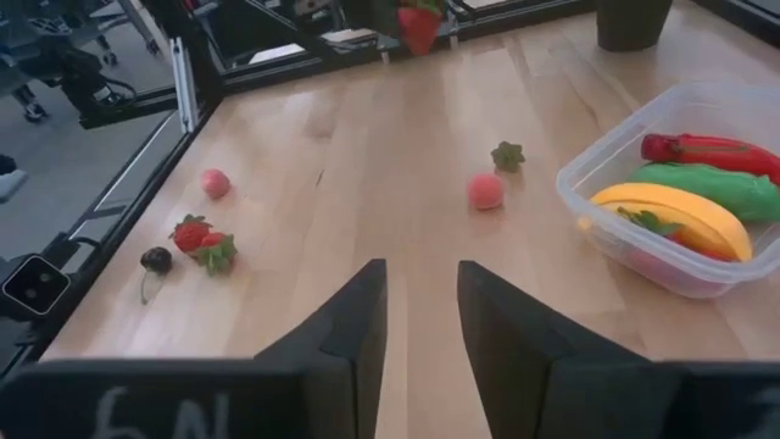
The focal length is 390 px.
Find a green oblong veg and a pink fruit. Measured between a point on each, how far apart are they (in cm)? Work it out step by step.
Green oblong veg: at (740, 190), depth ≈ 25.3 cm
Pink fruit: at (215, 182), depth ≈ 45.3 cm
Offset in the image plane ≈ 43.0 cm
Depth offset = 45.3 − 25.3 = 20.0 cm
Straight-line distance = √(offset in the image plane² + depth offset²) = √(43.0² + 20.0²) = 47.4 cm
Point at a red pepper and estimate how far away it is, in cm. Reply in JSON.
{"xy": [729, 154], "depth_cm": 27.8}
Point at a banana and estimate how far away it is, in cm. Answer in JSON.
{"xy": [713, 231], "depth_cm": 23.5}
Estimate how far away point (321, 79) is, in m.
0.64
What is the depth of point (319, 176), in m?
0.44
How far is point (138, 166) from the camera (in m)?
2.87
